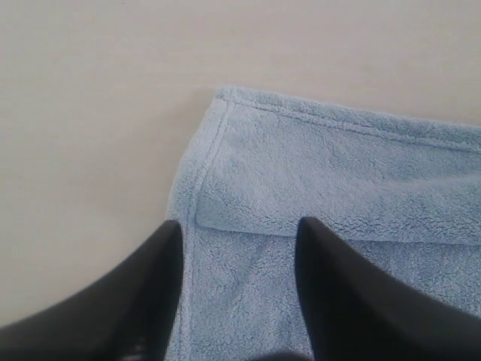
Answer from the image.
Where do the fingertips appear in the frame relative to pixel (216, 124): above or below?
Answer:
Below.
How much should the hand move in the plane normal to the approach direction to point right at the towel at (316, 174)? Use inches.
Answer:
Right: 2.4 in / down: 1.6 in.
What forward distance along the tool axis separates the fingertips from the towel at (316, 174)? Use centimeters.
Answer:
17.6 cm.
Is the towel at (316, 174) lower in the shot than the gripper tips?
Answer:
No.
